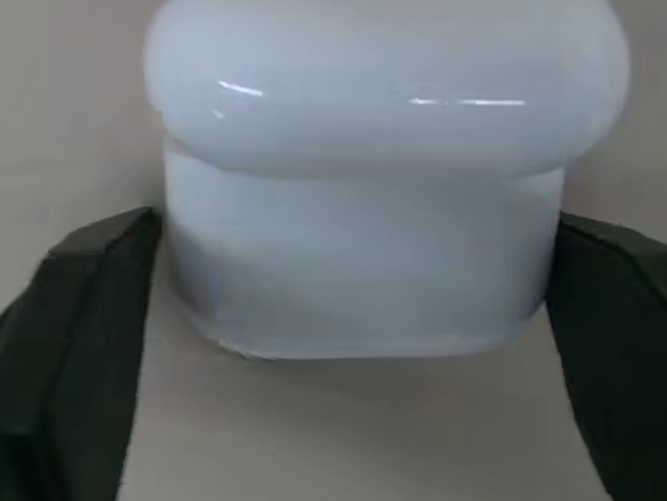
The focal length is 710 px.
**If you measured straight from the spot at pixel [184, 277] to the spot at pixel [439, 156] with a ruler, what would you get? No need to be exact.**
About 4 centimetres

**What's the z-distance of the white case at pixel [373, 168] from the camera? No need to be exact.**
About 8 centimetres

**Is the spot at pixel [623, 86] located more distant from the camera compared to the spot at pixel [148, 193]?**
Nope

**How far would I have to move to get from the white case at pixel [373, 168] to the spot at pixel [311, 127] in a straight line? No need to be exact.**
About 1 centimetre

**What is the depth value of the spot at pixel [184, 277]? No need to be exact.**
About 9 centimetres

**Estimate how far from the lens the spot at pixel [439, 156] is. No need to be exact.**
About 7 centimetres

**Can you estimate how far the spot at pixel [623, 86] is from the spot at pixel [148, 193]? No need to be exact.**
About 6 centimetres

